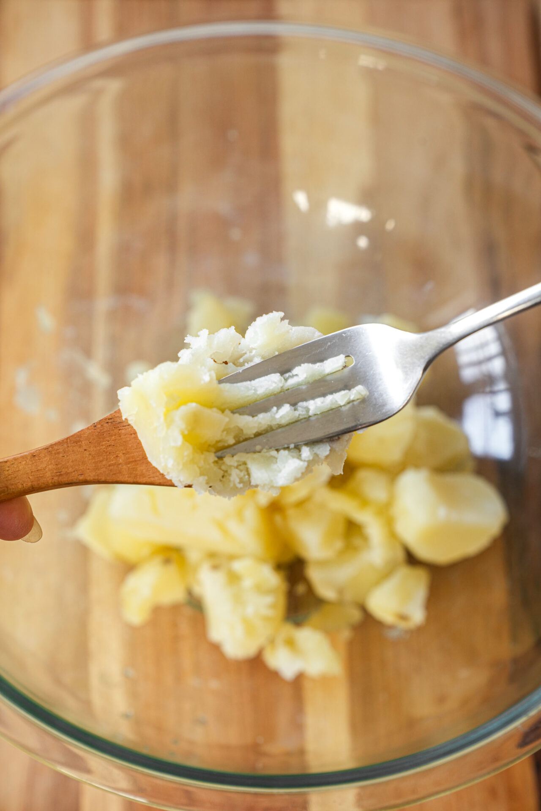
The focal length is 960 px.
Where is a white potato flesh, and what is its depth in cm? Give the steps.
Position in the image: (209, 407)
Edge pixels: (130, 422), (364, 393)
Size in pixels = √((364 − 130)² + (422 − 393)²) = 236 px
True size ≈ 6.9 cm
Depth = focal length × true size ÷ size in pixels = 960 × 6.9 ÷ 236 = 28.1 cm
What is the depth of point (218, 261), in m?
0.430
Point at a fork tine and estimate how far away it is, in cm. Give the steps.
Position in the image: (308, 429)
Edge pixels: (217, 455), (371, 411)
Size in pixels = √((371 − 217)² + (455 − 411)²) = 160 px
True size ≈ 4.8 cm
Depth = focal length × true size ÷ size in pixels = 960 × 4.8 ÷ 160 = 28.8 cm
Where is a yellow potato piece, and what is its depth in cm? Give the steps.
Position in the image: (195, 520)
Edge pixels: (110, 504), (281, 539)
Size in pixels = √((281 − 110)² + (539 − 504)²) = 175 px
True size ≈ 6.7 cm
Depth = focal length × true size ÷ size in pixels = 960 × 6.7 ÷ 175 = 36.8 cm
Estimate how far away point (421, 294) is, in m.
0.420
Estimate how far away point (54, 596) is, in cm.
38.5
